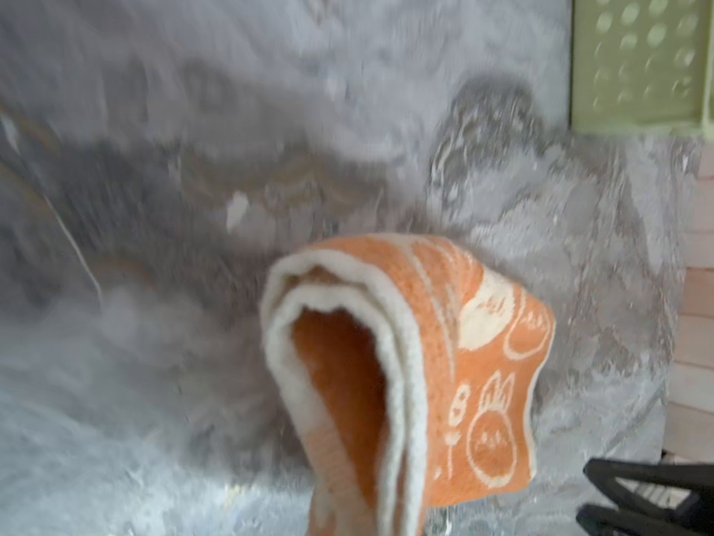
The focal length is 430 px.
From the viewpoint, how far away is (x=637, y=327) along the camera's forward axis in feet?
1.447

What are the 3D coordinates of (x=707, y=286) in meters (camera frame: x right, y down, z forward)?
(0.513, 0.026, 0.578)

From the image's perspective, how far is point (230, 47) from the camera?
0.157 meters

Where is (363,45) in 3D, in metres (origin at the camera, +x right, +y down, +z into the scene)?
(0.003, -0.088, 0.191)

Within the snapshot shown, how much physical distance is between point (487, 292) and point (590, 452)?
0.955 feet

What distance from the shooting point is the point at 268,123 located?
167 mm

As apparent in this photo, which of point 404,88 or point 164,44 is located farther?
point 404,88

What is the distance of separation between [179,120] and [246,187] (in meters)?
0.029

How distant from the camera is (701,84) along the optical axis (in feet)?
0.781

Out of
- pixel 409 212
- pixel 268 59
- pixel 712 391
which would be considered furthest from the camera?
pixel 712 391

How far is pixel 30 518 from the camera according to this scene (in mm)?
130

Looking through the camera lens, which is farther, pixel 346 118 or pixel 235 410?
pixel 346 118

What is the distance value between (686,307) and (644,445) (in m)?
0.221

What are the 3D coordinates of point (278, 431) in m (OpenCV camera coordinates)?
(-0.033, 0.065, 0.178)

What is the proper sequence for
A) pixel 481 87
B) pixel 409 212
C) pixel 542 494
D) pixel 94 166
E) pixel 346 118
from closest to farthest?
pixel 94 166 < pixel 346 118 < pixel 409 212 < pixel 481 87 < pixel 542 494

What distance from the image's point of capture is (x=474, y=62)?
23.6cm

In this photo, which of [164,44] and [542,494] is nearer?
[164,44]

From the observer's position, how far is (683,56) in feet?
0.800

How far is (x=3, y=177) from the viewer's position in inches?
4.86

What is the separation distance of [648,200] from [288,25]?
41.6 cm

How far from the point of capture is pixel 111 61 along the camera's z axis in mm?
137

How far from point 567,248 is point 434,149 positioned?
0.545ft

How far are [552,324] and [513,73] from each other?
14.6 centimetres
